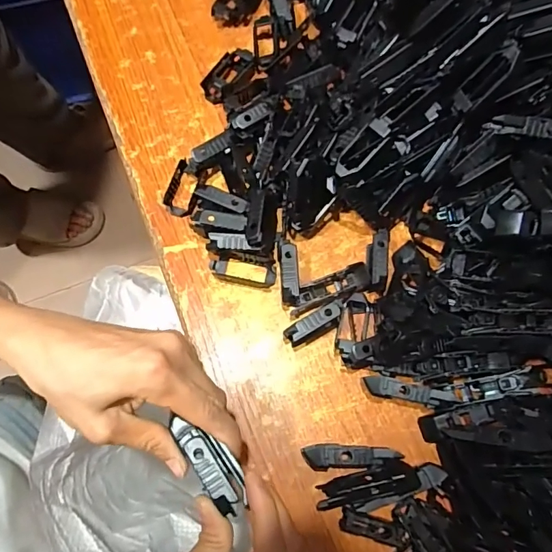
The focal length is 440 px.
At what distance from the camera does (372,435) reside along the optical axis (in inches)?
12.22

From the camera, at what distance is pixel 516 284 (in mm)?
305

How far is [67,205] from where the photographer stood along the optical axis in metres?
0.973

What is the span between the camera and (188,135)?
39.0cm

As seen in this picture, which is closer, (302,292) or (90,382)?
(90,382)

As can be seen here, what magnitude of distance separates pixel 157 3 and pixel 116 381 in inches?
14.82

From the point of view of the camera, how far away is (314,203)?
1.115 ft

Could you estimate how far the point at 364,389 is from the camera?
0.323 meters

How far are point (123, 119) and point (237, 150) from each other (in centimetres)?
10.8

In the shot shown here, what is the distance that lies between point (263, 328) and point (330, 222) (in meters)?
0.105

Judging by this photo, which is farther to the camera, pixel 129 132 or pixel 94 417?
pixel 129 132

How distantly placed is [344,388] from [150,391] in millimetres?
156

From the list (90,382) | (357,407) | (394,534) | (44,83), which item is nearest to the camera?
(90,382)

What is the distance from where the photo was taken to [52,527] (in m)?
0.292

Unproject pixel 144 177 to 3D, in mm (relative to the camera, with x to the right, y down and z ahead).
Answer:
(-109, -80, 377)

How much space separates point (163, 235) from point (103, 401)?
0.553ft

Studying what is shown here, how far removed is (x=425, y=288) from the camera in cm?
32.5

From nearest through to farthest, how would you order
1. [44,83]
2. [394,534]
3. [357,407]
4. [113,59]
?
[394,534] < [357,407] < [113,59] < [44,83]

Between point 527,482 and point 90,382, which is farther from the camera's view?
point 527,482

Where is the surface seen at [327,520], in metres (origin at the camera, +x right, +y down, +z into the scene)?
(0.036, 0.169, 0.291)

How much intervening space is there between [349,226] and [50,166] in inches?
34.45

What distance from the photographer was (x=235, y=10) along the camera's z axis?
42.4 centimetres

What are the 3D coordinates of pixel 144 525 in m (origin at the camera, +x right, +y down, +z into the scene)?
(-0.109, 0.207, 0.349)
